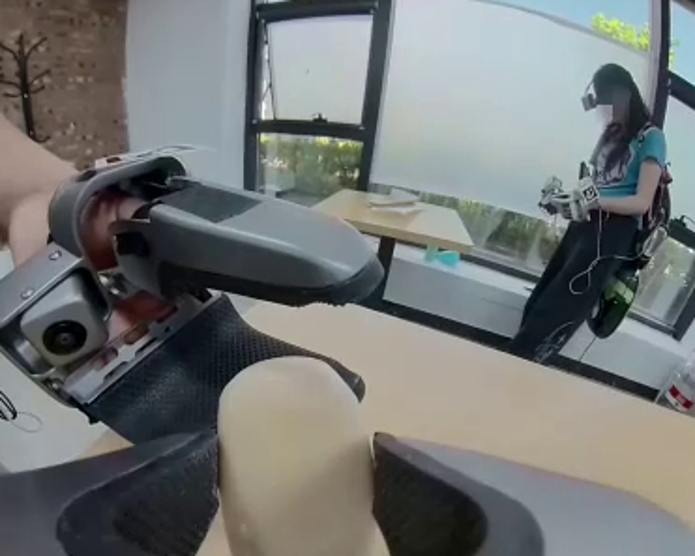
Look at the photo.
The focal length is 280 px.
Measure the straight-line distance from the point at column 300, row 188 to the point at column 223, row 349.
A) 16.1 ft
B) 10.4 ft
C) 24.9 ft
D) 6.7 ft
D)

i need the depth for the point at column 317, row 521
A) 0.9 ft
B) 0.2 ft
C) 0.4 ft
B)

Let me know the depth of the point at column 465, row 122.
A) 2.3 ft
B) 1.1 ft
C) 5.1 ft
C)

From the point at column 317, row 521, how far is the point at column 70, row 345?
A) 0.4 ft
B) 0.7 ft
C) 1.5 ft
A)

